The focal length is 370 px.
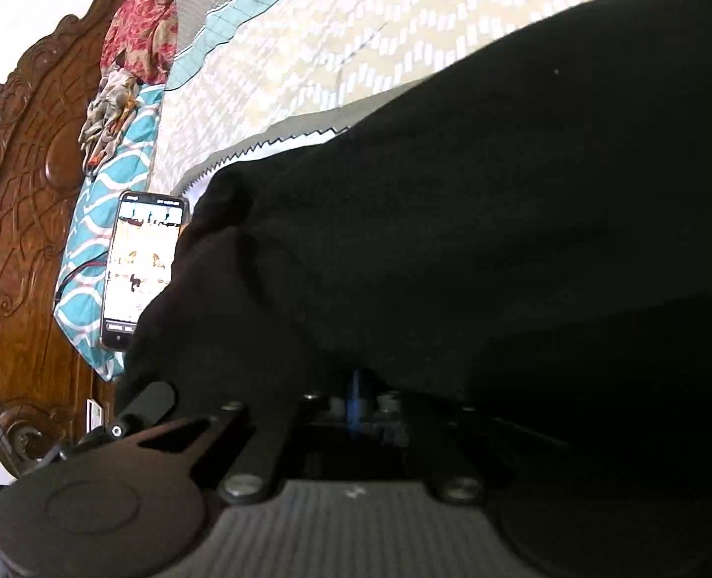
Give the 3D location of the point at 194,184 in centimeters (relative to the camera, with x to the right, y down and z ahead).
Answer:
(-14.3, -9.3, 29.7)

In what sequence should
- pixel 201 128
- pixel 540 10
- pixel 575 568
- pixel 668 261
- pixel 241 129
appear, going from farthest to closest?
pixel 201 128 → pixel 241 129 → pixel 540 10 → pixel 668 261 → pixel 575 568

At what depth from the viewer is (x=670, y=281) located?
0.266ft

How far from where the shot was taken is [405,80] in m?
0.17

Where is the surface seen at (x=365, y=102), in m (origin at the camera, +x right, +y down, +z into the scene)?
(0.005, -0.099, 0.180)

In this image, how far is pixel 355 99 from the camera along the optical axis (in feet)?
0.60

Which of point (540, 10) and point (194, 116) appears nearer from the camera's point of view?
point (540, 10)

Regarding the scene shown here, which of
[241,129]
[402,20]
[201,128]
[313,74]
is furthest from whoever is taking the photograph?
[201,128]

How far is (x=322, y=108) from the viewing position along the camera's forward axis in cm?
20.2

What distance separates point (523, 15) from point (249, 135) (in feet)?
0.69

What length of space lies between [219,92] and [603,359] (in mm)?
432

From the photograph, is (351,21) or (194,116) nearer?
(351,21)

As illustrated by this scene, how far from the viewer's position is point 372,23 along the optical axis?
19.8 centimetres

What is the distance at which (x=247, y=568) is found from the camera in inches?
1.48

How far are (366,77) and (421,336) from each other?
150 mm

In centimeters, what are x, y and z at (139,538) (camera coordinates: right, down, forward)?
(-3.3, 3.7, 3.9)

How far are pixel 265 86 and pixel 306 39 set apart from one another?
5.2 cm

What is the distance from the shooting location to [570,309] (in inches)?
3.61

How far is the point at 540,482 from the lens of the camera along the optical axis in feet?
0.17

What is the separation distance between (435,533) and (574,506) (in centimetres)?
2.4

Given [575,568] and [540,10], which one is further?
[540,10]

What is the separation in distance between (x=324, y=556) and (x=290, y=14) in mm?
403

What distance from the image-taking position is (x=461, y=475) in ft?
0.19
